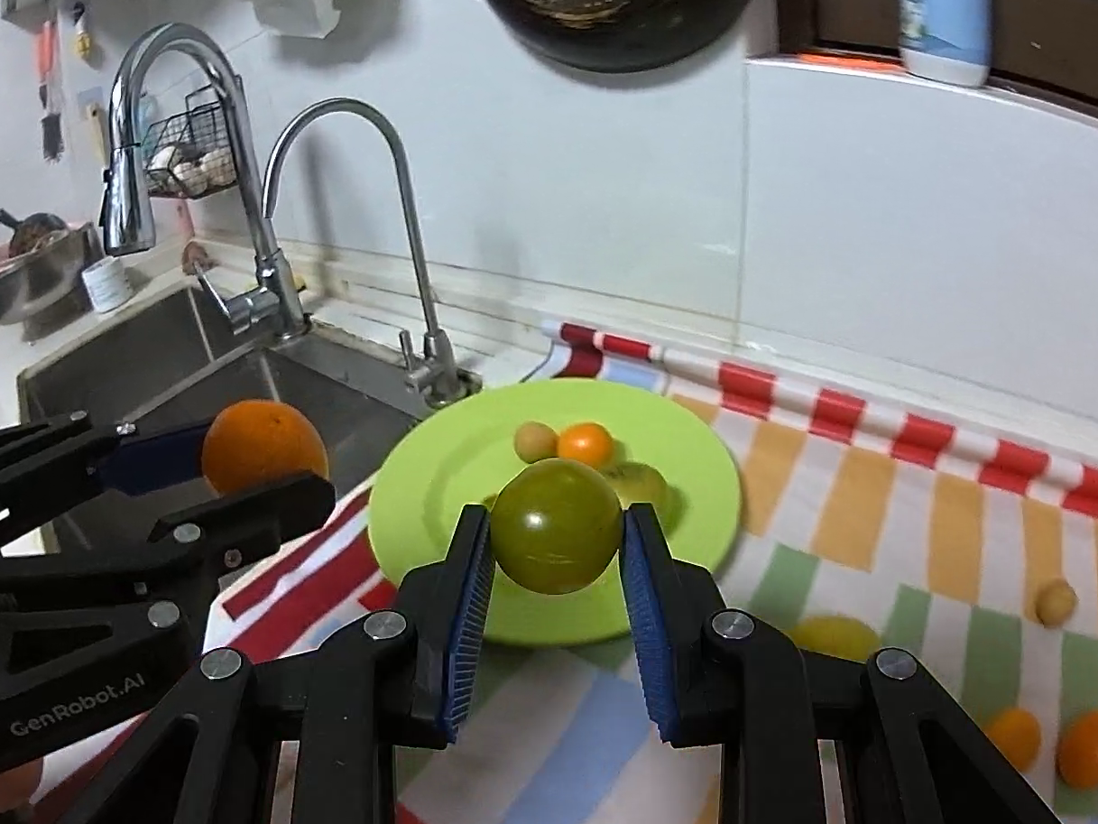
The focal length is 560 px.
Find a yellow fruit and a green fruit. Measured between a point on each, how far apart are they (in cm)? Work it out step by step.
Yellow fruit: at (835, 636), depth: about 23.4 cm
Green fruit: at (556, 524), depth: about 10.8 cm
Difference in the image plane: about 17.7 cm
Depth difference = 23.4 - 10.8 = 12.6 cm
Distance = sqrt(difference in the image plane^2 + depth difference^2) = sqrt(17.7^2 + 12.6^2) = 21.7 cm
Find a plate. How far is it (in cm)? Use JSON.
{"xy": [420, 469], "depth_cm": 35.4}
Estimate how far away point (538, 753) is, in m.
0.203
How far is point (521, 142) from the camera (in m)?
0.426
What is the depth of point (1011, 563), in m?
0.242
